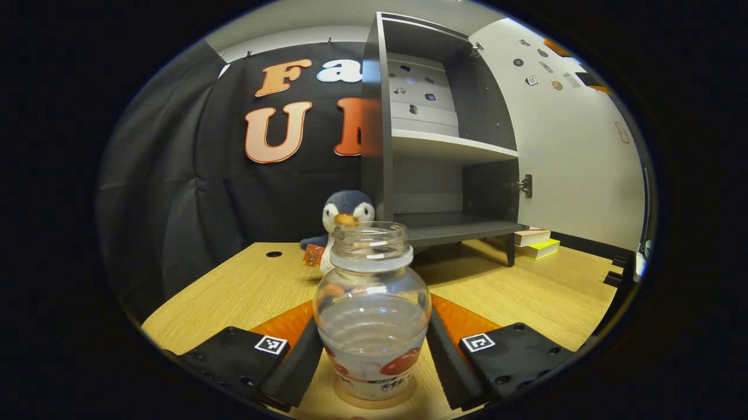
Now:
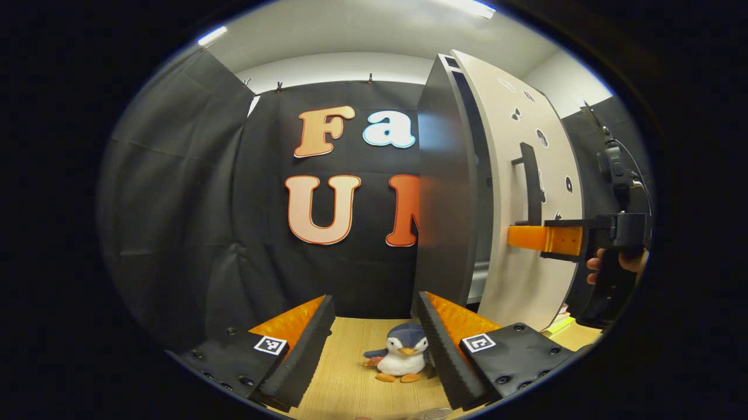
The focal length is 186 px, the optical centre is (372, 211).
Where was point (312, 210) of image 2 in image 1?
[267, 133]
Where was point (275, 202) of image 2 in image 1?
[235, 137]
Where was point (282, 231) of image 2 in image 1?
[239, 161]
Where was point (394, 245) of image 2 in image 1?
[343, 155]
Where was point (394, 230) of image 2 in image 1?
[342, 141]
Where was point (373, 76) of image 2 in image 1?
[332, 39]
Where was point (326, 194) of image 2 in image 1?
[281, 119]
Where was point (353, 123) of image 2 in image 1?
[310, 69]
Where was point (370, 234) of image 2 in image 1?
[319, 146]
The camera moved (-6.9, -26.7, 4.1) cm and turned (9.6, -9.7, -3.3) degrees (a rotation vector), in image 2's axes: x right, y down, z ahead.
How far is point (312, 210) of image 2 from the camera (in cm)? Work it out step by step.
Match in image 1: (267, 133)
Lens distortion: too large to triangulate
Depth by eye ~ 71.2 cm
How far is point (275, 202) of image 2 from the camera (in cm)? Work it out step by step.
Match in image 1: (235, 137)
Lens distortion: too large to triangulate
Depth by eye ~ 73.1 cm
